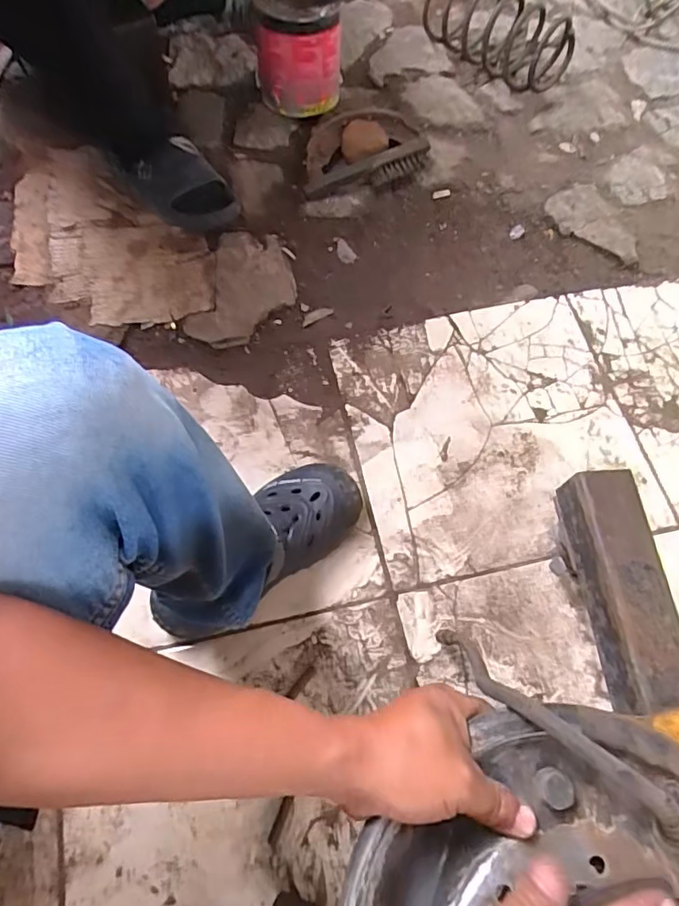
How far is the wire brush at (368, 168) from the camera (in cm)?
96.3
